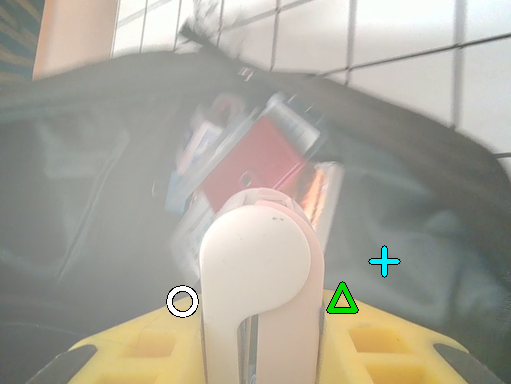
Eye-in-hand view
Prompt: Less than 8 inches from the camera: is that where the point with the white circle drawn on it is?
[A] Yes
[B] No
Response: [A]

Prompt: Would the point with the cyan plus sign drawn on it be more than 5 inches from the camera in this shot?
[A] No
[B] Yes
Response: [B]

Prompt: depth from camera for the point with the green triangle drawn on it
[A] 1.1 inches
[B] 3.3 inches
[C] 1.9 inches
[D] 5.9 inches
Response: [B]

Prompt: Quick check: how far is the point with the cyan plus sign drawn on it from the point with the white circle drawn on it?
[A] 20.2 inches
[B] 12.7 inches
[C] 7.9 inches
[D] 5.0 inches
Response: [C]

